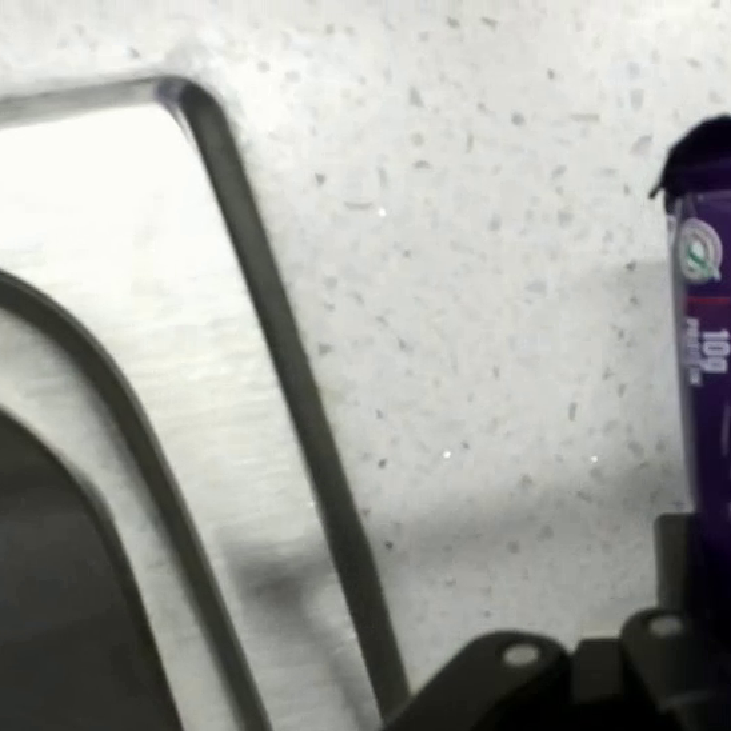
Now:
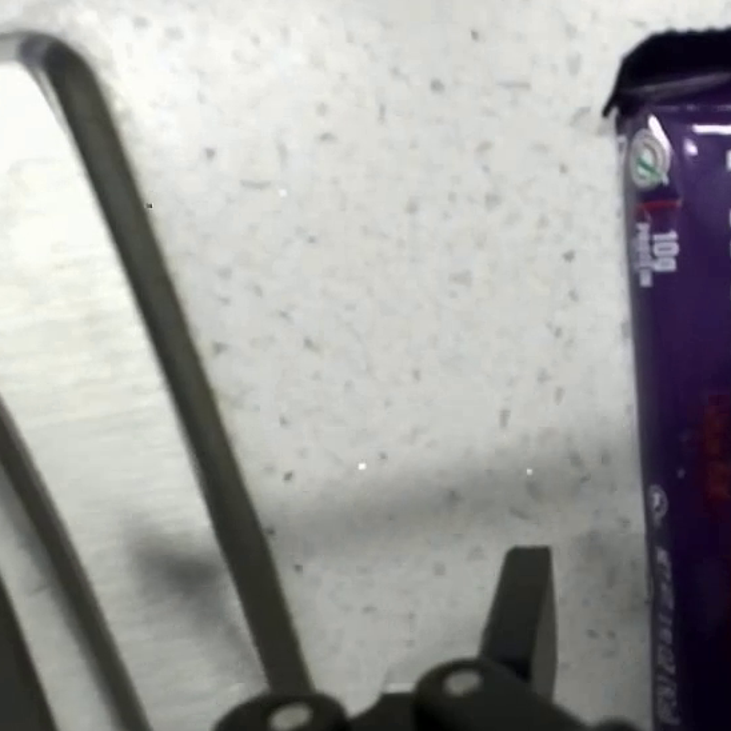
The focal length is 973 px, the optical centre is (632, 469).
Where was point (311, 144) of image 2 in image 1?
[407, 170]
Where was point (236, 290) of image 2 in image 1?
[340, 298]
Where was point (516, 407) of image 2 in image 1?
[583, 401]
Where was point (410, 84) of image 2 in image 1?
[494, 118]
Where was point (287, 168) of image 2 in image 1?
[386, 191]
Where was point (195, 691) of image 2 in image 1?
[297, 654]
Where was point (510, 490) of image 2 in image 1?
[576, 474]
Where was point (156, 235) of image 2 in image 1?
[272, 250]
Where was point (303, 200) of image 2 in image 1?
[400, 219]
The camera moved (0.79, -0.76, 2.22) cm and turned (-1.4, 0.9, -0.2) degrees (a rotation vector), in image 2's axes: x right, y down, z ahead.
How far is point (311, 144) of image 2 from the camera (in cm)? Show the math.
In image 1: (407, 170)
Lens distortion: small
With the camera's turn undone = (407, 170) rotated by (1.4, -0.9, 0.2) degrees = (390, 142)
Disparity in x = 390 - 311 = 79 px
Pixels from centre = 390 - 632 = -242 px
Depth = (focal length · move right - pixels from centre · move ahead) / disparity = (973 · 0.79 - (-242) · 2.22) / 79 = (768.67 - (-537.24)) / 79 = 1305.91 / 79 = 16.5 cm
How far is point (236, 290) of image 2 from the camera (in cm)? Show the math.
In image 1: (340, 298)
Lens distortion: small
With the camera's turn undone = (340, 298) rotated by (1.4, -0.9, 0.2) degrees = (323, 271)
Disparity in x = 323 - 236 = 87 px
Pixels from centre = 323 - 632 = -309 px
Depth = (focal length · move right - pixels from centre · move ahead) / disparity = (973 · 0.79 - (-309) · 2.22) / 87 = (768.67 - (-685.98)) / 87 = 1454.65 / 87 = 16.7 cm
